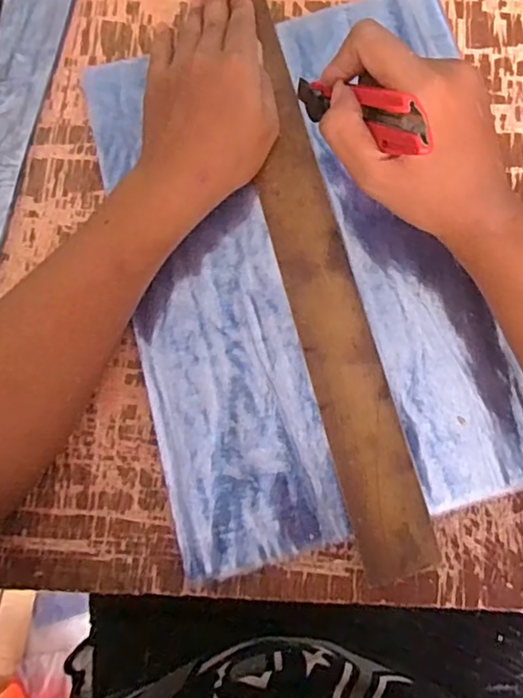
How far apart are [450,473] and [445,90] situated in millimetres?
232

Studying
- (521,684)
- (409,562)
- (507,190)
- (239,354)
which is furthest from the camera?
(521,684)

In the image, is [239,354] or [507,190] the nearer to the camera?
[507,190]

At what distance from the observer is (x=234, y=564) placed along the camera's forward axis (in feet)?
1.231

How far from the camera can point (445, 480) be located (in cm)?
35.9

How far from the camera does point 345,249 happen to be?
0.386 m

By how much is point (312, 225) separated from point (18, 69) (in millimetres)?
265

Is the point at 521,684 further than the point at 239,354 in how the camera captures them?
Yes

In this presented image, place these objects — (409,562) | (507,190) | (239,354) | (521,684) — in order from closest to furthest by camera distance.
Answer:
(507,190) < (409,562) < (239,354) < (521,684)

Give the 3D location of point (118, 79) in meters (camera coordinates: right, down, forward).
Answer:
(-0.107, -0.207, 0.430)

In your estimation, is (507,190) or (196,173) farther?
(196,173)

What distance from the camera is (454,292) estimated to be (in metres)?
0.372

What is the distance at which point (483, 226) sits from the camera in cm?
30.5

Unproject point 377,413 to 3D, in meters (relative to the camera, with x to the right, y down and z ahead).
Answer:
(0.077, 0.041, 0.366)

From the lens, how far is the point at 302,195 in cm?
39.5

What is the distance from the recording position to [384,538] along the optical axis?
0.358m

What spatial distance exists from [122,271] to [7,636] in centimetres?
117.9

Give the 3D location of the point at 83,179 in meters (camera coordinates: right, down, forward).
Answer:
(-0.132, -0.130, 0.439)

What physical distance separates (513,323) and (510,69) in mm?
221

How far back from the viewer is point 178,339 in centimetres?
39.9

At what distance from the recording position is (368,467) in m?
0.362

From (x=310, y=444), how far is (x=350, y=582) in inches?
3.59

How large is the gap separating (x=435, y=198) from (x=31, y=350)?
0.251m
